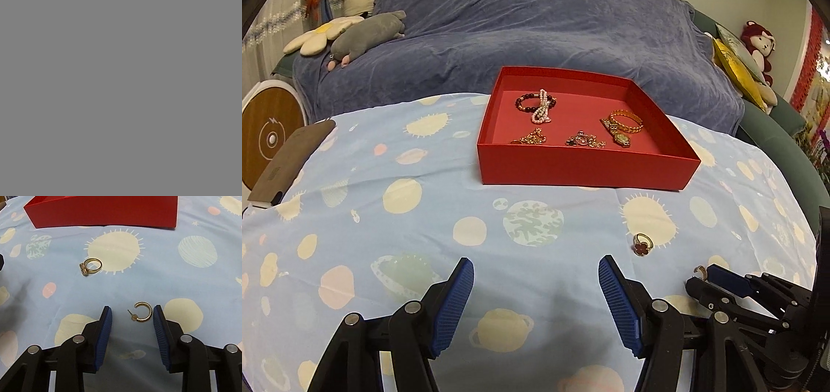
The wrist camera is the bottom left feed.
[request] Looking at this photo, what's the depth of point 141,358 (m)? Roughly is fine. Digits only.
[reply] 0.11
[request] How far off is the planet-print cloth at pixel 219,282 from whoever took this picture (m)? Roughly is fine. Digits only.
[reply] 0.13
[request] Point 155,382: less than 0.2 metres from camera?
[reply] yes
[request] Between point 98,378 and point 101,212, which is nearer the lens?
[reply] point 98,378
